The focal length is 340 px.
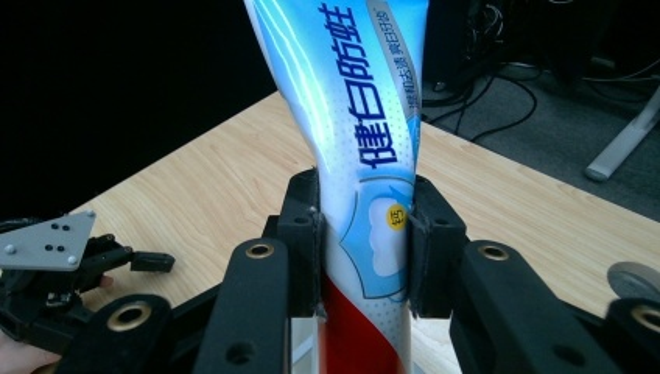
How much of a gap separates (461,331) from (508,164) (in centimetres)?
39.0

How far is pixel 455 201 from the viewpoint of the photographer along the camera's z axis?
1.254ft

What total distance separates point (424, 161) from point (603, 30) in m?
1.223

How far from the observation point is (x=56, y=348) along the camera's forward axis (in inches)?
10.00

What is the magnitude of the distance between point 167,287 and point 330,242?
1.085ft

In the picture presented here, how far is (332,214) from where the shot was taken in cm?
8.4

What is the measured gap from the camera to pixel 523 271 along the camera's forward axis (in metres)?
0.065

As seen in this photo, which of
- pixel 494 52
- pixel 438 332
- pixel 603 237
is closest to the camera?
pixel 438 332

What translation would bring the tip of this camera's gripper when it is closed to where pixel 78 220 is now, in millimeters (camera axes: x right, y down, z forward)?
(-207, 20, 152)

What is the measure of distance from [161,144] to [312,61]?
2.206 ft

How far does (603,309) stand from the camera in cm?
28.7

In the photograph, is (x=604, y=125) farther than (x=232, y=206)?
Yes

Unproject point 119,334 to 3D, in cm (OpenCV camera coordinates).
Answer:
(-3.4, 2.4, 5.4)

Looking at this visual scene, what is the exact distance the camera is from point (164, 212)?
42.4 centimetres

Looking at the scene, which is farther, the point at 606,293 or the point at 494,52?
the point at 494,52

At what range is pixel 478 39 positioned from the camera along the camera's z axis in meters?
1.564

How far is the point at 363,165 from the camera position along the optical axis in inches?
3.32

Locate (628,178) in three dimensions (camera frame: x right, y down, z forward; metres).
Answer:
(1.057, -0.029, 1.188)

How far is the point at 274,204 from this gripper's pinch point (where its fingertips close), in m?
0.307

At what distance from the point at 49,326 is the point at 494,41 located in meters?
1.921

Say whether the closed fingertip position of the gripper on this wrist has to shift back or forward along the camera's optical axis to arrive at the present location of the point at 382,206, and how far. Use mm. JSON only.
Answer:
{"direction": "back", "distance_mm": 28}

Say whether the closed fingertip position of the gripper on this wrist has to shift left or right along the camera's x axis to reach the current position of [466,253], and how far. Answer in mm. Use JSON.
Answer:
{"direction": "right", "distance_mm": 20}

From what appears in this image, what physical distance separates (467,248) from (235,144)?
1.526ft

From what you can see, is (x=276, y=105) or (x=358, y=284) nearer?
(x=358, y=284)

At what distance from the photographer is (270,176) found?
445mm

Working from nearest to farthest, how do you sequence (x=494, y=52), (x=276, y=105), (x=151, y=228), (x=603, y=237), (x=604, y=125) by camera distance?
1. (x=603, y=237)
2. (x=151, y=228)
3. (x=276, y=105)
4. (x=604, y=125)
5. (x=494, y=52)

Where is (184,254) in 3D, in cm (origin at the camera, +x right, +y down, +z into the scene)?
(-16.2, 7.6, 37.8)
